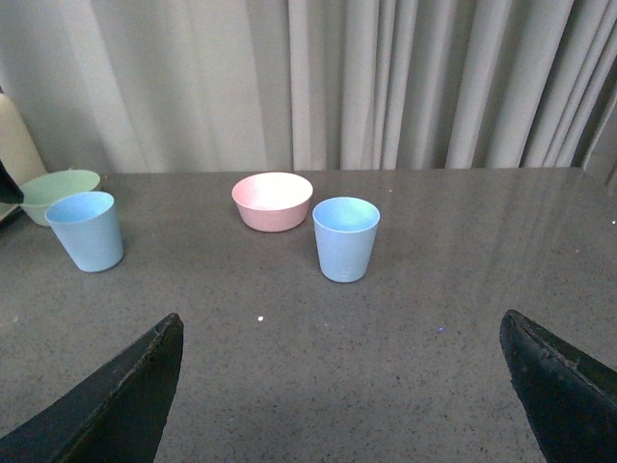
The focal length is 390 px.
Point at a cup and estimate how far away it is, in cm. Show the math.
Position in the image: (345, 221)
Endpoints: (346, 197), (346, 282)
Apparent size = 282 − 197 = 85 px
Real size ≈ 10.5 cm
Distance from the camera = focal length × real size / apparent size = 390 × 10.5 / 85 = 48.2 cm
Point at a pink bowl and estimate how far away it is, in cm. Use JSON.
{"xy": [271, 200], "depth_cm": 63.0}
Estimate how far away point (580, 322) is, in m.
0.411
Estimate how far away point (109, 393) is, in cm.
6.9
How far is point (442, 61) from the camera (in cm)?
63.0
